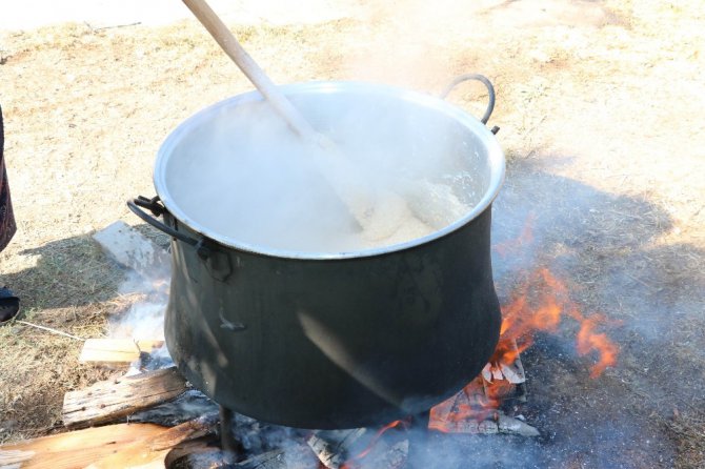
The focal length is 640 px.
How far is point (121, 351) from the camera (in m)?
2.947
